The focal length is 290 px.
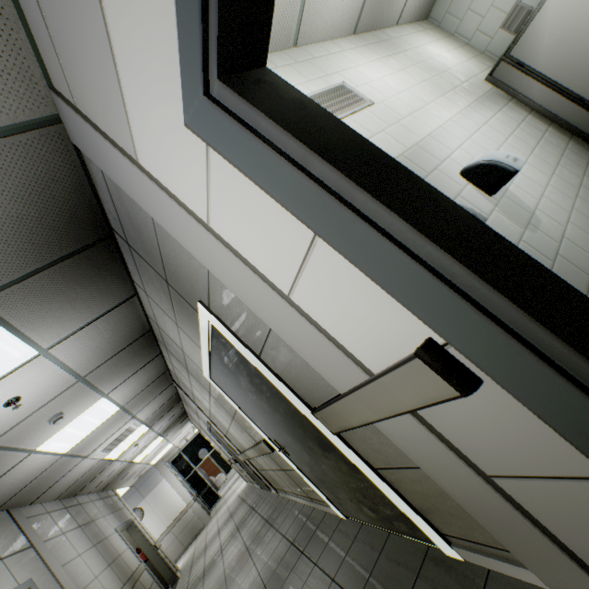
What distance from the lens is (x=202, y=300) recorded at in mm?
2033

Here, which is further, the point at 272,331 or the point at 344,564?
the point at 344,564

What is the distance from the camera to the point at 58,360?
10.2 feet

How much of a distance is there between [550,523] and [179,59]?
1.88m

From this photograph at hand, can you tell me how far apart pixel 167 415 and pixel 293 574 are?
643cm

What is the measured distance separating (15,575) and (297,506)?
12.3 ft

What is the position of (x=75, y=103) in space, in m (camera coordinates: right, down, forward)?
(-1.13, -0.98, 1.51)

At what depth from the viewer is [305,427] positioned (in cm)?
216

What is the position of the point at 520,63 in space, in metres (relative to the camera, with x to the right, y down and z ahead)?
(2.34, -2.39, 3.05)

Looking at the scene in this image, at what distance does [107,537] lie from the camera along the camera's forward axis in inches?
264

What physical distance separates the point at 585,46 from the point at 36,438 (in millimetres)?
7363

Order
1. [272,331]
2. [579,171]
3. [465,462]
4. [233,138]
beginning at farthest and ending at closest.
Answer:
[579,171], [272,331], [465,462], [233,138]

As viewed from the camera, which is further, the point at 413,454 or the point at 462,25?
the point at 462,25

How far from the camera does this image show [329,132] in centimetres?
82

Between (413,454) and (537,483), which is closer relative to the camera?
(537,483)

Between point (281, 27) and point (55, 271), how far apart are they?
2.66m

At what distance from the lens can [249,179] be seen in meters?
0.94

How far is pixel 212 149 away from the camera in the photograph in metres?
1.01

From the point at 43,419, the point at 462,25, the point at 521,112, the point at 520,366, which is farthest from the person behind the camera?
the point at 462,25

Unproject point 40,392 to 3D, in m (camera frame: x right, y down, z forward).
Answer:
(-2.78, 1.07, 3.21)

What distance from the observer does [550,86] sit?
9.83ft

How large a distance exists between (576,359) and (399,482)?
138cm

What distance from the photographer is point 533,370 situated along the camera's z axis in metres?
0.68
